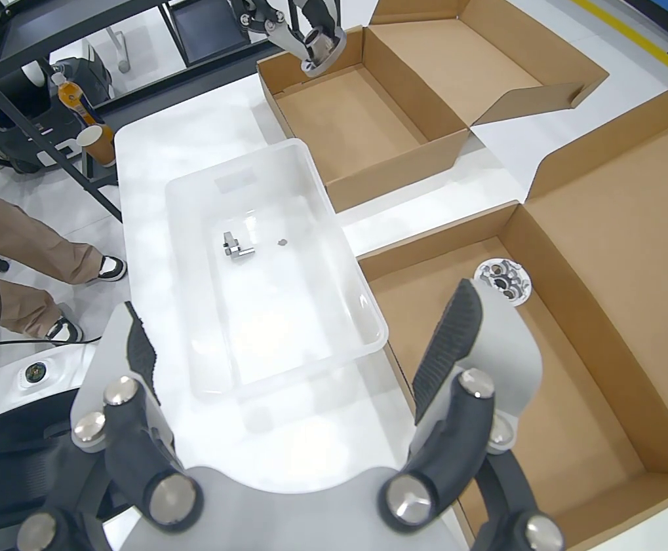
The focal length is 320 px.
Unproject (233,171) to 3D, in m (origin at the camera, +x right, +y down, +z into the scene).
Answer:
(-0.143, -0.142, 0.426)

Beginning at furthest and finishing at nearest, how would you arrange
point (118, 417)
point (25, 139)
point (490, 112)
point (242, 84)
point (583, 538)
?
point (25, 139), point (242, 84), point (490, 112), point (583, 538), point (118, 417)

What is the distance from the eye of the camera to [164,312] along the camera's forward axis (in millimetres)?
414

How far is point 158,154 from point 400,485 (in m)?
0.630

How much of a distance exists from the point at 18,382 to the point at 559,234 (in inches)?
42.37

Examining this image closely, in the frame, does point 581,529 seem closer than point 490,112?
Yes

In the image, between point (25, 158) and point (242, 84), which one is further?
point (25, 158)

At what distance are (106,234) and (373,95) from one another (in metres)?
1.271

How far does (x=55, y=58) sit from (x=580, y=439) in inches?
75.92

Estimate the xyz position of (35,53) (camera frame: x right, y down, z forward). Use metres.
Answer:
(-0.612, -0.457, 0.541)

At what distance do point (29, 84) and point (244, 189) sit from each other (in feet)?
4.153

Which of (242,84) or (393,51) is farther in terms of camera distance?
(242,84)

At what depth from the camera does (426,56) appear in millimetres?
516

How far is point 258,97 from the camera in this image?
0.577m

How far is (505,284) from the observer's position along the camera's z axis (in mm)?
357

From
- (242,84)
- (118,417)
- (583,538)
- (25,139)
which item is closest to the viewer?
(118,417)

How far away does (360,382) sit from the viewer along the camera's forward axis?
1.224 feet

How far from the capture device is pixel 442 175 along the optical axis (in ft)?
1.574

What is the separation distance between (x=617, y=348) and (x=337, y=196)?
356mm

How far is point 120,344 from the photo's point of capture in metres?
0.087

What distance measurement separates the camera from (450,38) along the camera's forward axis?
1.817 ft

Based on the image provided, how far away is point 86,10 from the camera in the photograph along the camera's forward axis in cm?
55.7

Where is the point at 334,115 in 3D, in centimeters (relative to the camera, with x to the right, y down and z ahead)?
(0.0, -27.9, 54.7)
